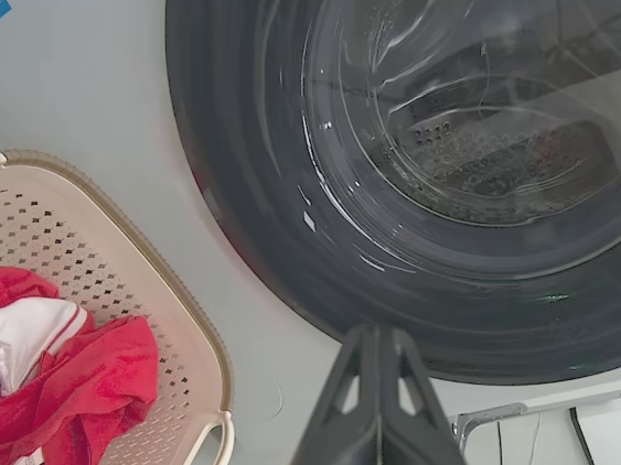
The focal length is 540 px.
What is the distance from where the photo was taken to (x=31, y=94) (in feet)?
1.56

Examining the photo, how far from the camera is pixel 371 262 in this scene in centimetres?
44.3

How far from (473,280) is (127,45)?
326 millimetres

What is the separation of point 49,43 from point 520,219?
39.6cm

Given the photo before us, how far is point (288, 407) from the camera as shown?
22.31 inches

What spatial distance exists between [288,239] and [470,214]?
0.16m

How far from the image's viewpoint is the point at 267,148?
41.3 centimetres

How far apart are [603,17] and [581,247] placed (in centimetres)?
16.9

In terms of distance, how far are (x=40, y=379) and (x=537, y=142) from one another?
0.42 meters

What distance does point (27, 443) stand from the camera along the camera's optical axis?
378mm

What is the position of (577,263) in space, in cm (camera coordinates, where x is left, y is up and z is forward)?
(-21.0, -2.4, 39.9)

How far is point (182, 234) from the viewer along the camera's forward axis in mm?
499

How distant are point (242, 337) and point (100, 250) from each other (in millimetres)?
151

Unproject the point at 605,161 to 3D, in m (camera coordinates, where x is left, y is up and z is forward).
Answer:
(-0.221, 0.054, 0.384)

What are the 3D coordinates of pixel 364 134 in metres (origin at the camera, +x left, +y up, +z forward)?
(-0.047, 0.080, 0.456)

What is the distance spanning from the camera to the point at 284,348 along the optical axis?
0.53m

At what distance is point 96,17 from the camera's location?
0.43 m

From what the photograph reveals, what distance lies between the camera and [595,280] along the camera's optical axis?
1.292 ft
